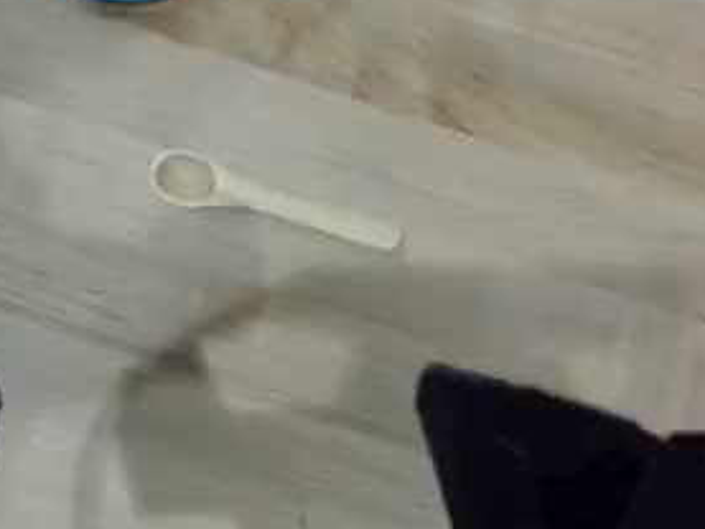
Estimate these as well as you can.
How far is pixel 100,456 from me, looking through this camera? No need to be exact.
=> The depth is 15 in.
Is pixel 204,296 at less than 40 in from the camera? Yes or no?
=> Yes.
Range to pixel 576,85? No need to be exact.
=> 17 in or so.
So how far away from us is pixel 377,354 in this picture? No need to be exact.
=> Its depth is about 16 in.
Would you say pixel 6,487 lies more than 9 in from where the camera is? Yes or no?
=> Yes.
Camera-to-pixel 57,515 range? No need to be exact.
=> Somewhere near 15 in.
